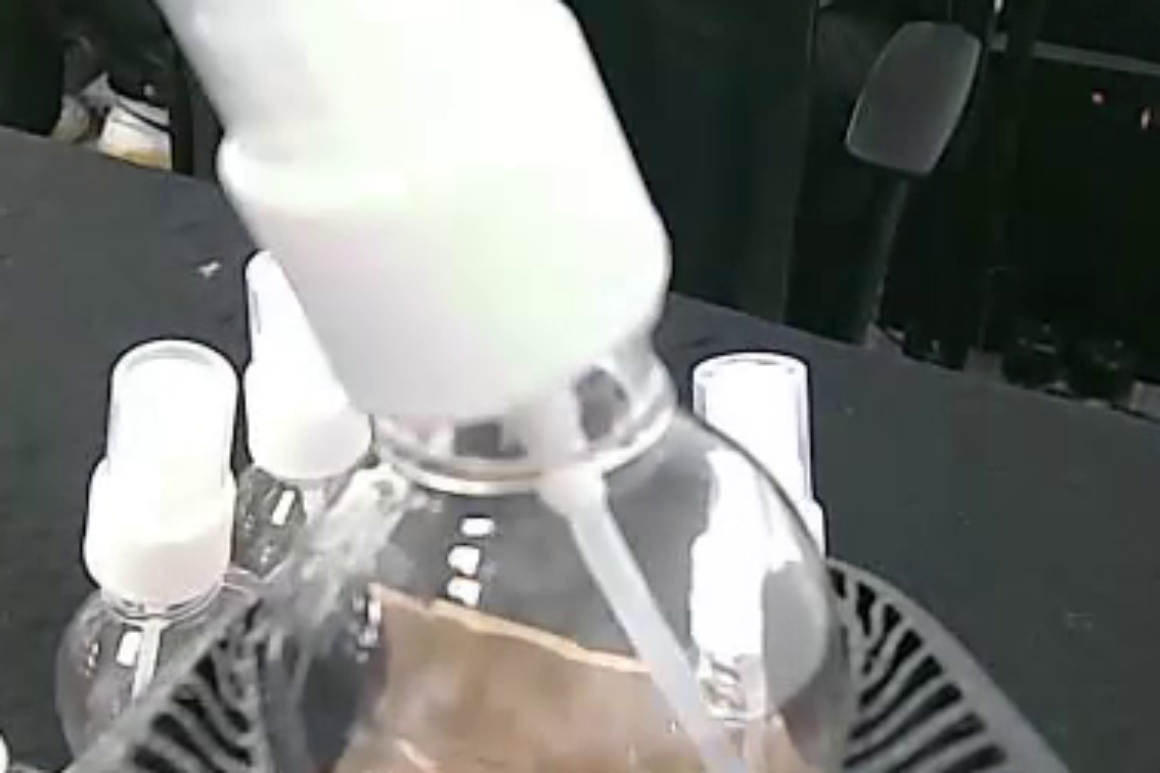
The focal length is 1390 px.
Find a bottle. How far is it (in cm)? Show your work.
Pixel: (164, 486)
Edges: (83, 538), (227, 566)
Apparent size = sqrt((227 - 83)**2 + (566 - 538)**2) = 147 px
Real size ~ 2.3 cm
Depth = focal length * real size / apparent size = 1390 * 2.3 / 147 = 21.7 cm
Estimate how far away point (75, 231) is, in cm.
52.8
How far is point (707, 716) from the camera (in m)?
0.106
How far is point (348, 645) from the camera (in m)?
0.108
